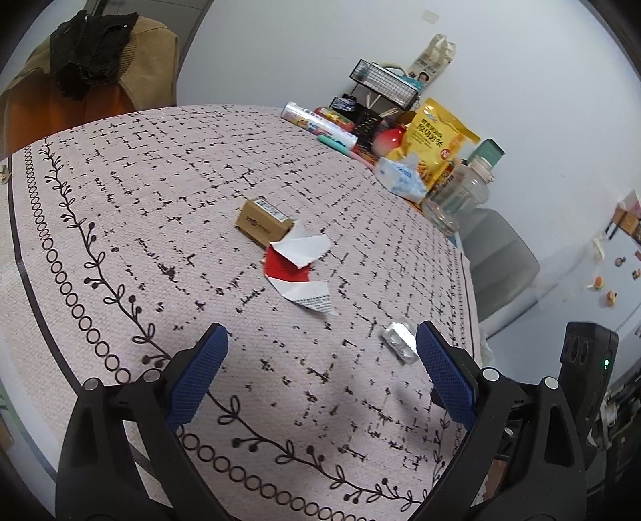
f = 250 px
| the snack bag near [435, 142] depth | 25.2 inches |
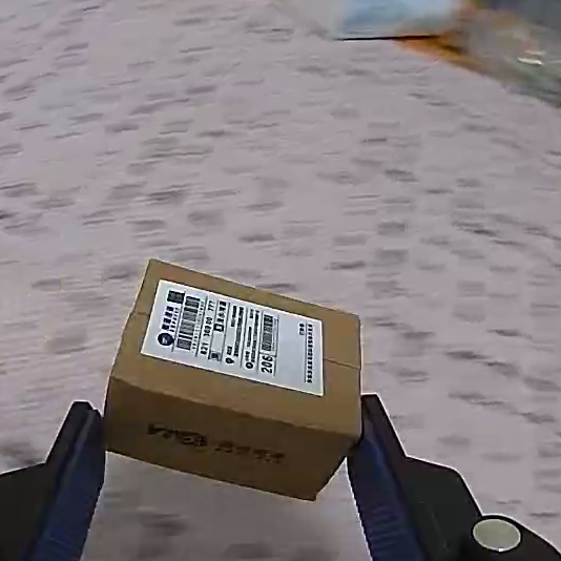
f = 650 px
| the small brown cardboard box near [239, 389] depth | 4.4 inches |
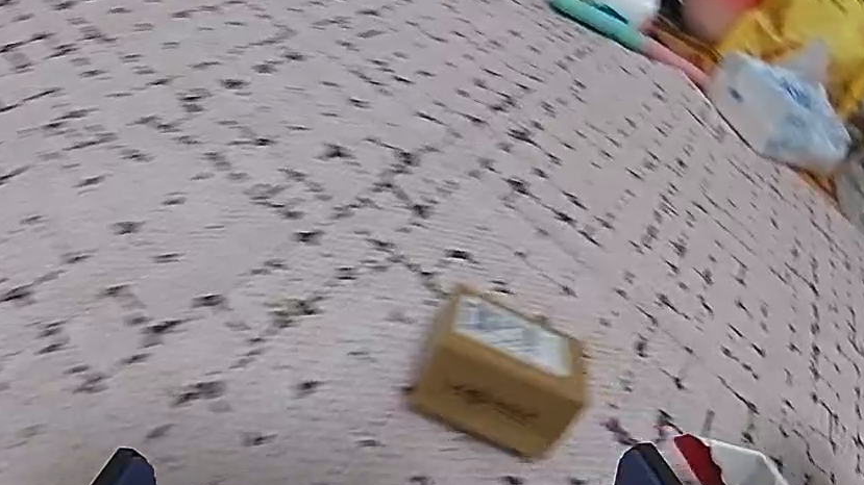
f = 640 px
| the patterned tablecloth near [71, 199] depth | 7.6 inches |
